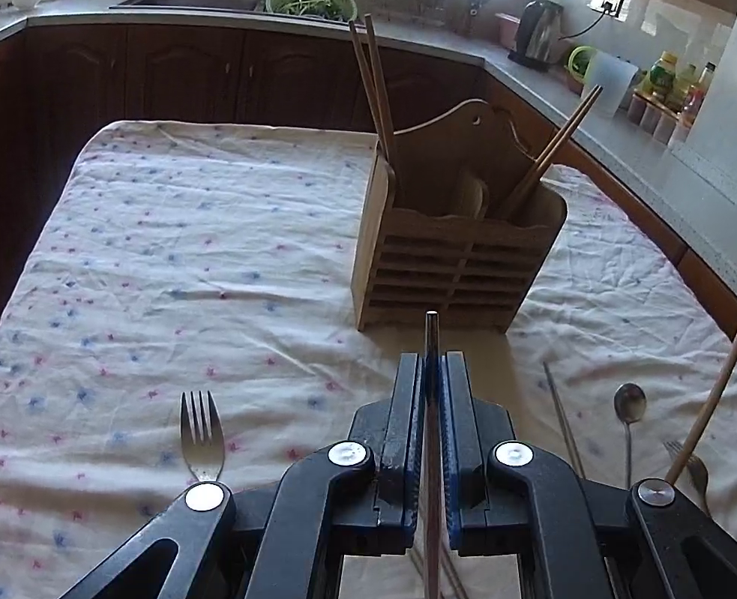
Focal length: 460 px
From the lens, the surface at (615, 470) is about 31.0 cm away.
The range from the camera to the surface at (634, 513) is 5.9 cm.
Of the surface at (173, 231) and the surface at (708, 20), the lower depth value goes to the surface at (173, 231).
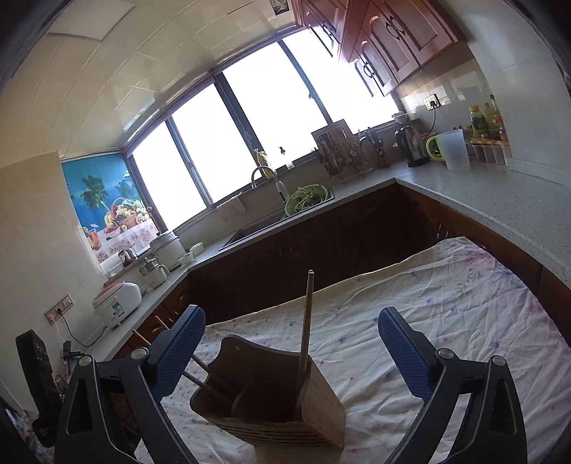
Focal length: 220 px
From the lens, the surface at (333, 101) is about 151.0 cm away.
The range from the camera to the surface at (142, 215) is 192.8 cm.
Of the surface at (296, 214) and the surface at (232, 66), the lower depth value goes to the surface at (296, 214).
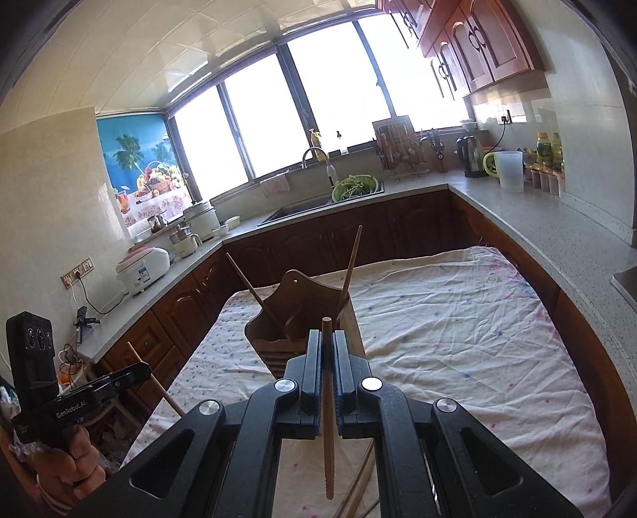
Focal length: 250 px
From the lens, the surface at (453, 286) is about 47.2 cm away.
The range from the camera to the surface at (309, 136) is 173.5 cm.
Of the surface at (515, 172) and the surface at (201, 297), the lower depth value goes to the surface at (515, 172).
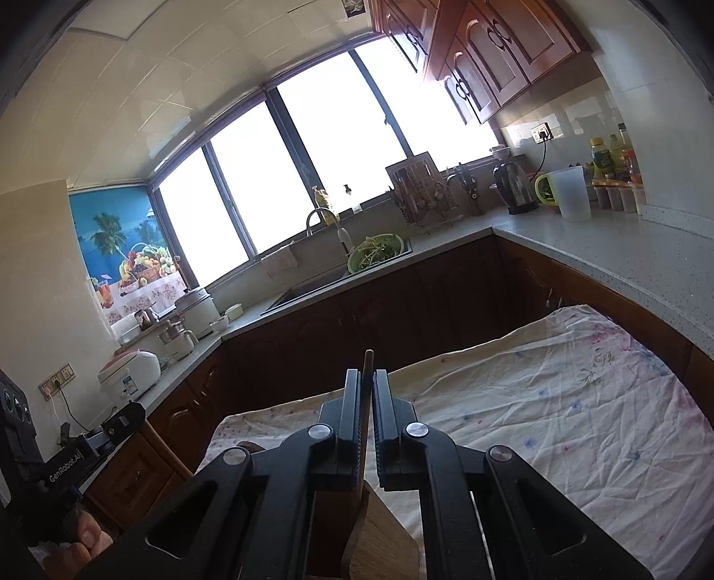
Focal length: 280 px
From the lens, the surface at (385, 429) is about 8.2 cm away.
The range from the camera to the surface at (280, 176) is 172.0 cm.
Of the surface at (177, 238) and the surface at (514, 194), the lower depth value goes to the surface at (514, 194).
